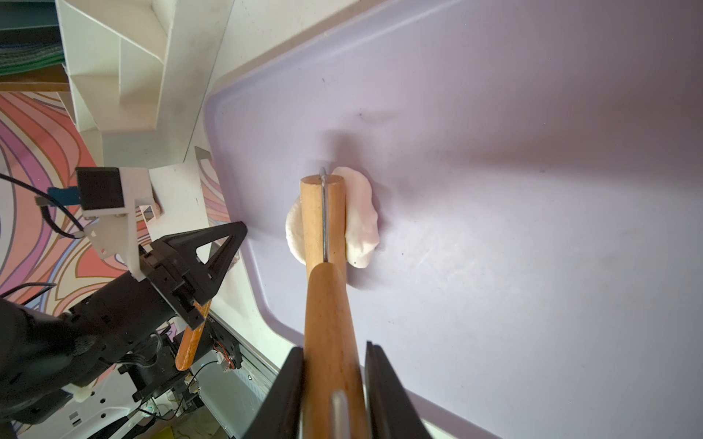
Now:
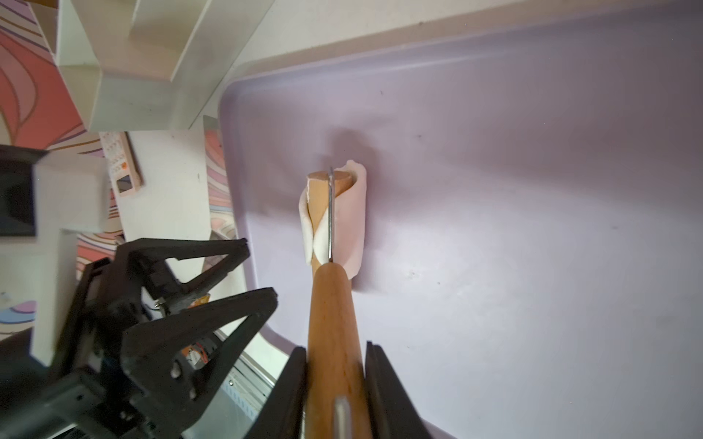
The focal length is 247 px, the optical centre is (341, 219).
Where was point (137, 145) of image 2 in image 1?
[153, 180]
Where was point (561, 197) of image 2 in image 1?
[434, 178]
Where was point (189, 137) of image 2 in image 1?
[185, 168]
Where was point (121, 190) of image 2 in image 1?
[147, 219]
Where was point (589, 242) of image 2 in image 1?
[462, 212]
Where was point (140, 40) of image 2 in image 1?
[128, 103]
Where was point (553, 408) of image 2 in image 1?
[476, 363]
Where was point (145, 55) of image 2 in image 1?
[133, 114]
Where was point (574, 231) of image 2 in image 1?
[450, 205]
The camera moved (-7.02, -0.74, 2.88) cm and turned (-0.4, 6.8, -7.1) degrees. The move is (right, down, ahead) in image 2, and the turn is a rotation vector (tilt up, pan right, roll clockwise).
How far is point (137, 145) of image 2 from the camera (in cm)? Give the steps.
Same point in image 1: (153, 180)
Lens distortion: small
Without the rotation = (153, 180) rotated by (0.4, -6.8, 7.1) degrees = (109, 147)
Shift in x = 109 - 137 = -28 px
Pixels from centre = 109 - 341 = -232 px
Depth = (focal length * move right - pixels from centre * move ahead) / shift = (247 * (-7.02) - (-232) * 2.88) / (-28) = (-1733.94 - (-668.16)) / (-28) = -1065.78 / (-28) = 38.1 cm
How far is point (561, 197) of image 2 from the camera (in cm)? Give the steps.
Same point in image 1: (434, 178)
Lens distortion: small
Without the rotation = (434, 178) rotated by (0.4, -6.8, 7.1) degrees = (406, 187)
Shift in x = 406 - 561 = -155 px
Pixels from centre = 406 - 341 = 65 px
Depth = (focal length * move right - pixels from centre * move ahead) / shift = (247 * (-7.02) - 65 * 2.88) / (-155) = (-1733.94 - 187.2) / (-155) = -1921.14 / (-155) = 12.4 cm
